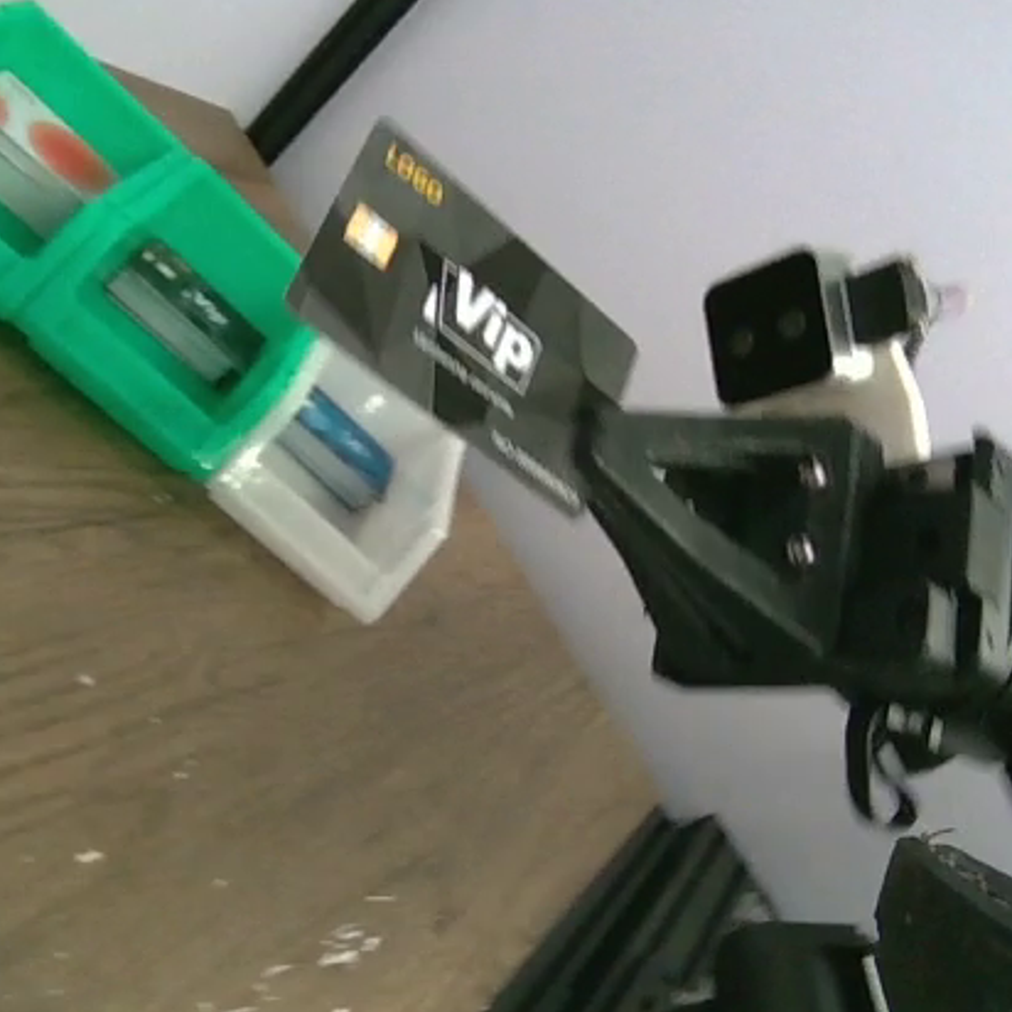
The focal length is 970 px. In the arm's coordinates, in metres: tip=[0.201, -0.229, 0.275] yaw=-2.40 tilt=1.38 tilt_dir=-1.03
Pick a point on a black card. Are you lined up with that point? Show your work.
Black card: pixel (413, 278)
Going straight down, the gripper lands: left of the image
Error right in the image ≈ -0.004 m
Error up in the image ≈ 0.136 m
Image right, in the arm's axes = (cos(yaw), sin(yaw)) = (cos(-2.40), sin(-2.40)) = (-0.737, -0.675)
Image up, in the arm's axes = (-sin(yaw), cos(yaw)) = (0.675, -0.737)
Move = error right × image right + error up × image up = -0.004 × (-0.737, -0.675) + 0.136 × (0.675, -0.737) = (0.095, -0.098) m
Goal = tip + move = (0.201, -0.229) + (0.095, -0.098) = (0.296, -0.327) m
Distance to move = √(0.095² + (-0.098)²) = 0.136 m
Lined up (within 0.02 m)? 0.136 ≥ 0.02, so no
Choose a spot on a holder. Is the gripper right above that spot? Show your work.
Holder: pixel (359, 558)
Going straight down, the gripper lands: left of the image
Error right in the image ≈ 0.158 m
Error up in the image ≈ 0.358 m
Image right, in the arm's axes = (cos(yaw), sin(yaw)) = (cos(-2.40), sin(-2.40)) = (-0.737, -0.675)
Image up, in the arm's axes = (-sin(yaw), cos(yaw)) = (0.675, -0.737)
Move = error right × image right + error up × image up = 0.158 × (-0.737, -0.675) + 0.358 × (0.675, -0.737) = (0.125, -0.370) m
Goal = tip + move = (0.201, -0.229) + (0.125, -0.370) = (0.326, -0.599) m
Distance to move = √(0.125² + (-0.370)²) = 0.391 m
Lined up (within 0.02 m)? 0.391 ≥ 0.02, so no
